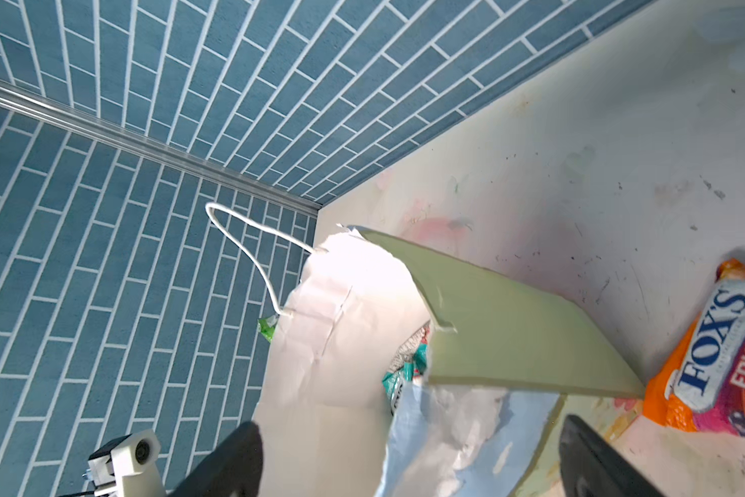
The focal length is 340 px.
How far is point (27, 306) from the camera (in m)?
0.631
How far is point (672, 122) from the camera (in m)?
0.343
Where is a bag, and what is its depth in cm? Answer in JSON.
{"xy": [458, 459], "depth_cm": 18.6}
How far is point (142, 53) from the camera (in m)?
0.554
